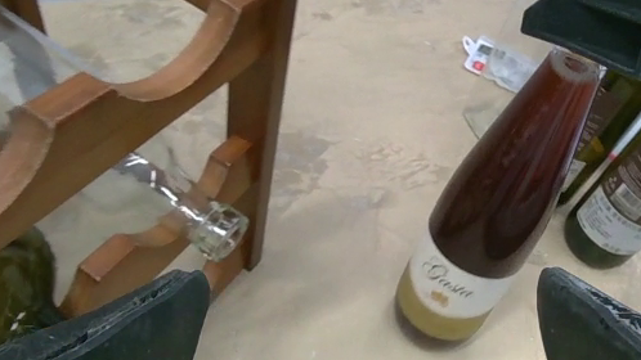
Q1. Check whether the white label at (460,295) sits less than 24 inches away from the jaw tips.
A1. yes

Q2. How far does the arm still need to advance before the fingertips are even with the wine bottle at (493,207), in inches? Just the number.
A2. 5.5

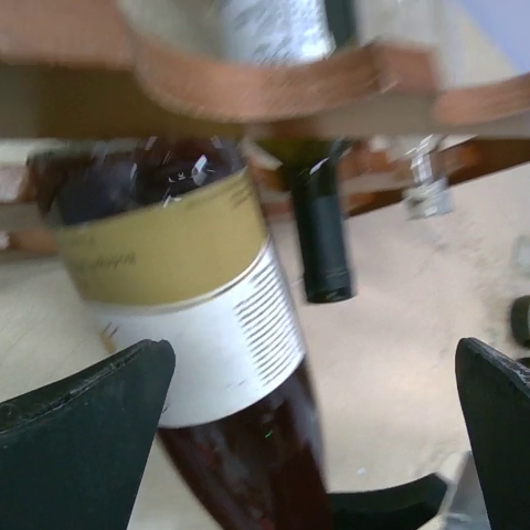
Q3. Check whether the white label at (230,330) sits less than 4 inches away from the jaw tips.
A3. yes

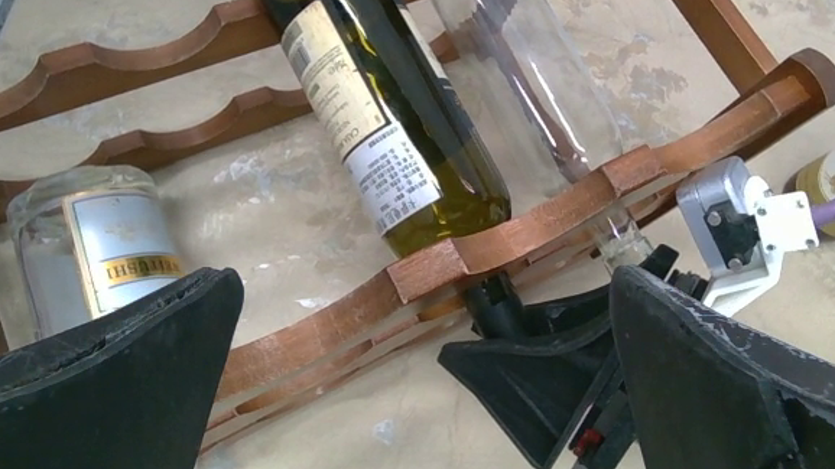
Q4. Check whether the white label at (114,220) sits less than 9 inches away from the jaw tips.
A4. no

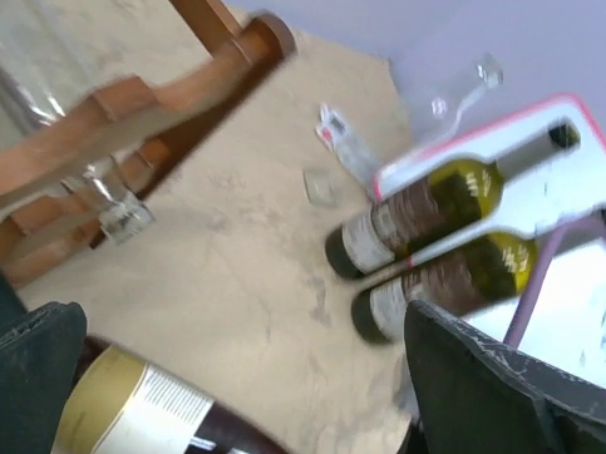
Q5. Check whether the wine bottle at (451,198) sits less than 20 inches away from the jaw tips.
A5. yes

